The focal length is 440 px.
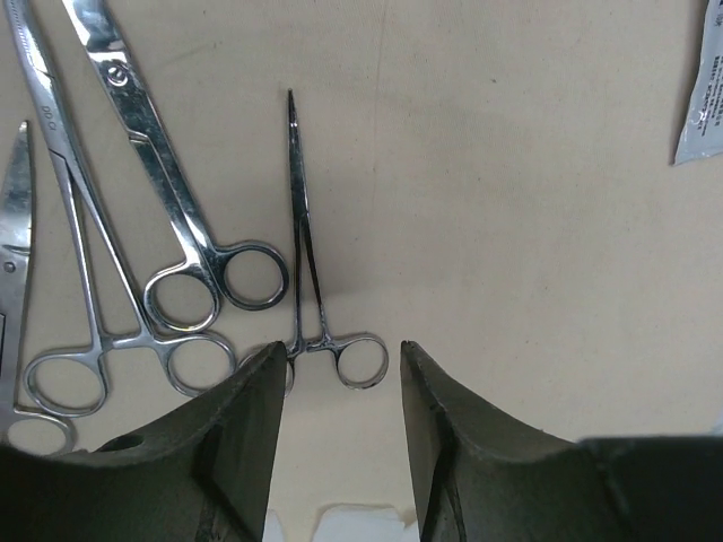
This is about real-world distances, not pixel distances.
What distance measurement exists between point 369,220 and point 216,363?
0.274 ft

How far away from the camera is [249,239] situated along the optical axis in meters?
0.158

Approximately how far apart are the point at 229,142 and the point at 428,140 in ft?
0.223

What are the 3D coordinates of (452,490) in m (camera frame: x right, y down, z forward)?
(0.013, 0.034, 0.069)

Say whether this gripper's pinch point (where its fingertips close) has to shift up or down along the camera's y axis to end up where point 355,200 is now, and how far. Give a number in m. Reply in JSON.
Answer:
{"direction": "up", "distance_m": 0.051}

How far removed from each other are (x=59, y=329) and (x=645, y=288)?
0.817 feet

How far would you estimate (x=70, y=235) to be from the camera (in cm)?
14.4

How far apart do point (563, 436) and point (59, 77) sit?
27.2 cm

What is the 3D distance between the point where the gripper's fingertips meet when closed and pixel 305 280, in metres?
0.035

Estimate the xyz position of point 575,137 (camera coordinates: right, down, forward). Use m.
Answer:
(0.079, -0.053, 0.167)

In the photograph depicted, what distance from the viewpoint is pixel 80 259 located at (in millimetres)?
147

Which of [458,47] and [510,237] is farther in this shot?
[510,237]

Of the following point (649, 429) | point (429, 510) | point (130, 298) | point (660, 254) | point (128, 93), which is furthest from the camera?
point (649, 429)

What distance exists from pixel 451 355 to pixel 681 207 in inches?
4.75

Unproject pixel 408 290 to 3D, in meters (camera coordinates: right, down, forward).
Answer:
(0.016, 0.007, 0.181)

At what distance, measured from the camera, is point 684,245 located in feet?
0.662

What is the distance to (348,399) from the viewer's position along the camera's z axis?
198 mm

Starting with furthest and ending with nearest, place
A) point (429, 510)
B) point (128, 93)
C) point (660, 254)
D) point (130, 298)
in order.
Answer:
point (660, 254), point (130, 298), point (128, 93), point (429, 510)

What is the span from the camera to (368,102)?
0.478 ft

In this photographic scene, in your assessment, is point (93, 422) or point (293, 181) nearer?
point (293, 181)

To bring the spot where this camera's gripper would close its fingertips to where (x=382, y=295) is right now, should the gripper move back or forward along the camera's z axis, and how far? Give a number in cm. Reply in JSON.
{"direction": "forward", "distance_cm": 3.1}

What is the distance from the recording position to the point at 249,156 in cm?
14.5

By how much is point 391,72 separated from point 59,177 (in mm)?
110

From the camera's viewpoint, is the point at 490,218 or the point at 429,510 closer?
the point at 429,510

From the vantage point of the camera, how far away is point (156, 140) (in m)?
0.137

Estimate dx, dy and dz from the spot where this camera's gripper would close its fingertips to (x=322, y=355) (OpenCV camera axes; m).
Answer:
(-0.011, 0.009, 0.037)

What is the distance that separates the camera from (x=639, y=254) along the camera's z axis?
7.81 inches
